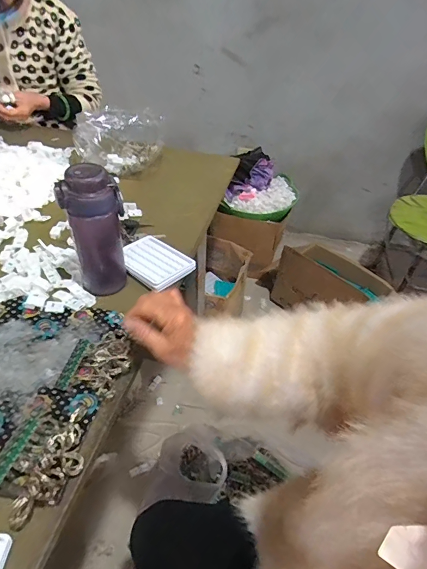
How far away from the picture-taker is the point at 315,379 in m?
0.402

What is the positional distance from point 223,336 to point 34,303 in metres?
0.313

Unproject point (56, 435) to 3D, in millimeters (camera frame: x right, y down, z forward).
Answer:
(-179, 173, 432)

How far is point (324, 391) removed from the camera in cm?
39.7

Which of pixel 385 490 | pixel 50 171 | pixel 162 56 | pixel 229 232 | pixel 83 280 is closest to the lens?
pixel 385 490

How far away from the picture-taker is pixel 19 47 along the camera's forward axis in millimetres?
1135

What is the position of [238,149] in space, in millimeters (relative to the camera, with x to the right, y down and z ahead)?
(122, -650, 1787)

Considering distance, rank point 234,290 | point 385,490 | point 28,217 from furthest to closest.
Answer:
point 234,290
point 28,217
point 385,490

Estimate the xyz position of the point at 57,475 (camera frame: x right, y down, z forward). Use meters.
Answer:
(-0.166, 0.203, 0.404)

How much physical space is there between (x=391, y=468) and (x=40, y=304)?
1.712 feet

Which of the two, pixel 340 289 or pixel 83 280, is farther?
pixel 340 289

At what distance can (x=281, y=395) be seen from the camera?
420 mm

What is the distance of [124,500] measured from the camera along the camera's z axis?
1.023m

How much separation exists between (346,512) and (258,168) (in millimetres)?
1508

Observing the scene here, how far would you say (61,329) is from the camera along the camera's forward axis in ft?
1.834

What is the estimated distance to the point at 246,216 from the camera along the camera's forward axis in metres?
1.532

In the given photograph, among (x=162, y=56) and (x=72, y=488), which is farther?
(x=162, y=56)

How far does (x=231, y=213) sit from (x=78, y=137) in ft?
2.494

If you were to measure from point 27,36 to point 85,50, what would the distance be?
0.168 m

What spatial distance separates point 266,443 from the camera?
36.48 inches

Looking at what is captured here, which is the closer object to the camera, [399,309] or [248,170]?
[399,309]

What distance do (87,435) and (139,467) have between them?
0.740 meters

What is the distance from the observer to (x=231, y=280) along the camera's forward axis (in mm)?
1472
